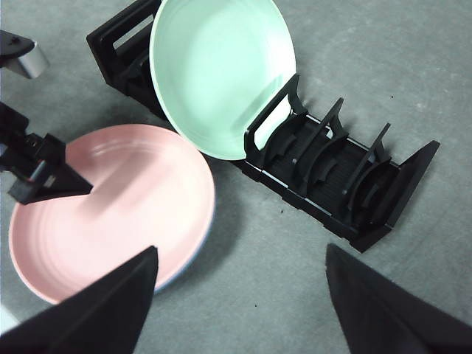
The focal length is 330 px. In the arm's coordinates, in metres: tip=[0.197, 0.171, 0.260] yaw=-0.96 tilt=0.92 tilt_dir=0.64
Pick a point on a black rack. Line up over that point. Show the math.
Black rack: at (331, 178)
Where the gripper would land: (247, 333)
Error right in the picture ≈ 0.101 m
Error up in the picture ≈ 0.169 m
Picture right, in the arm's axes = (cos(yaw), sin(yaw)) = (cos(-0.96), sin(-0.96)) = (0.574, -0.819)
Picture up, in the arm's axes = (-sin(yaw), cos(yaw)) = (0.819, 0.574)
Move = error right × picture right + error up × picture up = 0.101 × (0.574, -0.819) + 0.169 × (0.819, 0.574) = (0.196, 0.014) m
New position = tip + move = (0.197, 0.171) + (0.196, 0.014) = (0.393, 0.185) m
Length of the move = √(0.196² + 0.014²) = 0.196 m
Lined up to begin with (within 0.02 m)? 0.196 ≥ 0.02, so no
